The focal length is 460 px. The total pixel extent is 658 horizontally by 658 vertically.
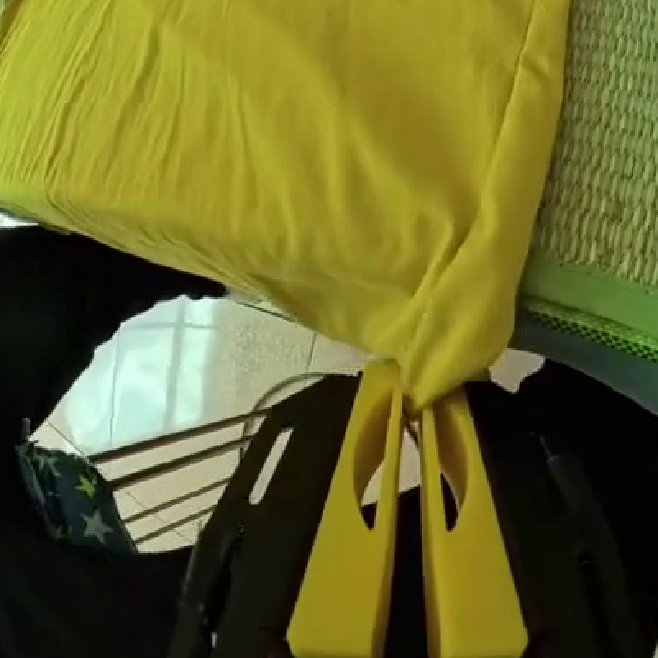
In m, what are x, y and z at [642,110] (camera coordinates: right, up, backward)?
(0.119, 0.091, -0.144)

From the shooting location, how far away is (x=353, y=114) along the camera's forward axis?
20.1cm

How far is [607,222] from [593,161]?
2.6 centimetres

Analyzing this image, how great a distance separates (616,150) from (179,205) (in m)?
0.235

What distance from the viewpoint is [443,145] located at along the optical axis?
7.04 inches

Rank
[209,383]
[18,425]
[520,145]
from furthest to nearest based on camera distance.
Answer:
[209,383], [18,425], [520,145]

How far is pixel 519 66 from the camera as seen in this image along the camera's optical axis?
0.534 feet

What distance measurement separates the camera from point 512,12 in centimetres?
16.7

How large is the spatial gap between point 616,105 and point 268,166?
164 millimetres

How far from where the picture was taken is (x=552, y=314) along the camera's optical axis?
16.4cm

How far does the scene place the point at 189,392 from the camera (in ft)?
4.462

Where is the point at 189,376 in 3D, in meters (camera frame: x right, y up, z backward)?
(-0.421, -0.135, -1.360)

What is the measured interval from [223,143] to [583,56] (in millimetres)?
188

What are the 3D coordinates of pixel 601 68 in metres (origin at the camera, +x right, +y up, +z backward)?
(0.107, 0.113, -0.153)

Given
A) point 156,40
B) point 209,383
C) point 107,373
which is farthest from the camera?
point 107,373

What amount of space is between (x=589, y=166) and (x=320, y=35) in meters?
0.152

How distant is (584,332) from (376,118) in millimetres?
128

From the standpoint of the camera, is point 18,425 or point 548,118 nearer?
point 548,118

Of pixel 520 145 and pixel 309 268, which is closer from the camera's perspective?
pixel 520 145

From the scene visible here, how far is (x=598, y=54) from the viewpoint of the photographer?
0.505 ft

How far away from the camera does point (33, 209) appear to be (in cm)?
46.3

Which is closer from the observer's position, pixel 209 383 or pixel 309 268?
pixel 309 268

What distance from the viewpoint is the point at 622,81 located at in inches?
5.85
